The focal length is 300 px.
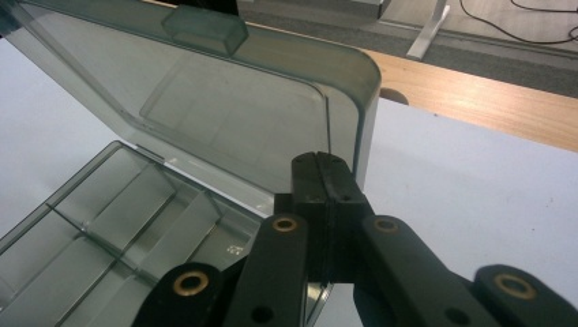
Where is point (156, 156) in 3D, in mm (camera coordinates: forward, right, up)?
(228, -102, 5)

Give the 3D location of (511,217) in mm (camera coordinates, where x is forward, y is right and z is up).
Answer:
(212, 161, -39)

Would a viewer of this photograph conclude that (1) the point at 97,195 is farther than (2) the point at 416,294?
Yes

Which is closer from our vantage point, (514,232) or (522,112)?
(514,232)

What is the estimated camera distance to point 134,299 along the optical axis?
175 mm

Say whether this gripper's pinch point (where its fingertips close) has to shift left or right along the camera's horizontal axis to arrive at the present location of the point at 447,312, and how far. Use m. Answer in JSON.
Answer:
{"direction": "right", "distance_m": 0.017}

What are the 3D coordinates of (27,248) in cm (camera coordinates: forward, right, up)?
(20.2, -17.9, -5.9)

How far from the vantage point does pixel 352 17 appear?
5.448 ft

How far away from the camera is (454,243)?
20.5cm

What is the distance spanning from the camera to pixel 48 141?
303 millimetres

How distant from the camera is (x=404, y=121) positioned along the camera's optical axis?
27.4cm

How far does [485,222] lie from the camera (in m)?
0.211

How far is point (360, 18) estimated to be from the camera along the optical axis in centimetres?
164.7

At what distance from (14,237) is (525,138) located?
0.417 metres

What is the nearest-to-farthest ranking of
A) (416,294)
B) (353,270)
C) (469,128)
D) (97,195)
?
1. (416,294)
2. (353,270)
3. (97,195)
4. (469,128)

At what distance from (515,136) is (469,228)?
10.4 centimetres

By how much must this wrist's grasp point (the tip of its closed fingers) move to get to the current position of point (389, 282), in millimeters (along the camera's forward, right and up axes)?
(-56, 11, -16)

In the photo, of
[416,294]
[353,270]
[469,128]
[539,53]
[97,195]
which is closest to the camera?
[416,294]

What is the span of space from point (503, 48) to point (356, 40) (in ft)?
2.285

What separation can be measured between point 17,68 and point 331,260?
50.3 centimetres

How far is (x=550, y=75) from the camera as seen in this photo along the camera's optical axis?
50.77 inches

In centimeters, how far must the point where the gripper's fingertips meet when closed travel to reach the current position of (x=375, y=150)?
16.2

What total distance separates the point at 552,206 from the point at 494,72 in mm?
1395

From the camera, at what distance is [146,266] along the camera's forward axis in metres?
0.175

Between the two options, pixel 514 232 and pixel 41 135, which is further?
pixel 41 135

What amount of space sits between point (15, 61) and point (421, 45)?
4.919 feet

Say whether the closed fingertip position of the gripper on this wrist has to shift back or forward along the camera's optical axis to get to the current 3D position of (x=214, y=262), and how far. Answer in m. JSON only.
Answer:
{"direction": "forward", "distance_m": 0.097}
